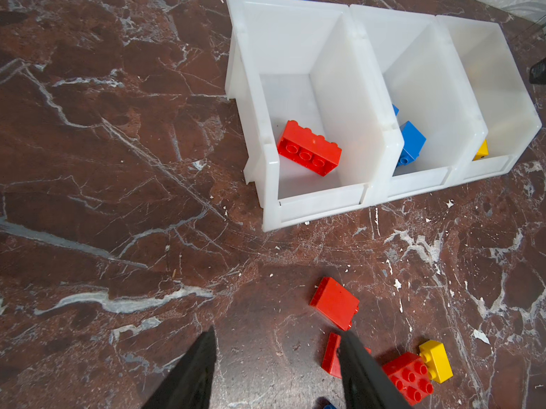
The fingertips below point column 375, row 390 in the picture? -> No.
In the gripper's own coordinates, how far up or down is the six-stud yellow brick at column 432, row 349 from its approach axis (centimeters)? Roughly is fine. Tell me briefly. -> It's 15cm down in the gripper's frame.
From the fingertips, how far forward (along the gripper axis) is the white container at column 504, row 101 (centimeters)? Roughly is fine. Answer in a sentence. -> Only counting the approach direction, the white container at column 504, row 101 is forward of the fingertip plane by 28cm.
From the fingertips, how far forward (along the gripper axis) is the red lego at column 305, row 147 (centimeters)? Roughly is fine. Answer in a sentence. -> Only counting the approach direction, the red lego at column 305, row 147 is forward of the fingertip plane by 18cm.
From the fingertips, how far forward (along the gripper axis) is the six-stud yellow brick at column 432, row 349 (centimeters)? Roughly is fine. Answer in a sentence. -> Only counting the approach direction, the six-stud yellow brick at column 432, row 349 is forward of the fingertip plane by 10cm.
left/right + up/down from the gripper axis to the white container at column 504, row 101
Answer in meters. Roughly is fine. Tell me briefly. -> It's 0.31m right and 0.07m up.
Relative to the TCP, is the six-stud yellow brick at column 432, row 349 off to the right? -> Yes.
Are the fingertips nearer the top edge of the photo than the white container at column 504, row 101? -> No.
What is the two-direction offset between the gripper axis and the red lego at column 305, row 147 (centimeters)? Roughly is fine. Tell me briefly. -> You'd move 3cm right and 3cm up.
